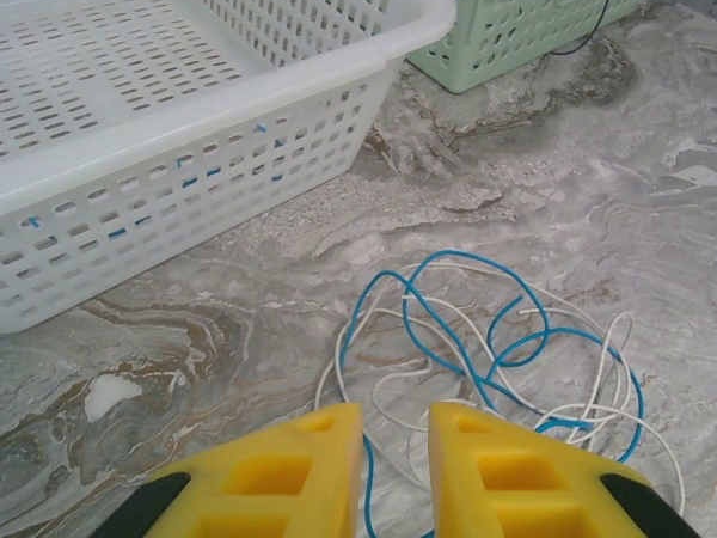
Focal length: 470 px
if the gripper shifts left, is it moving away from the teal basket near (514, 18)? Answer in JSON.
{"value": true}
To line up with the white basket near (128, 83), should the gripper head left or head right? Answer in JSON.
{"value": "left"}
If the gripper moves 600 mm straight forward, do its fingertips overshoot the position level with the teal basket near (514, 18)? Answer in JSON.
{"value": true}
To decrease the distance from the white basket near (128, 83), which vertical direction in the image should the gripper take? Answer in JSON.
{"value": "up"}
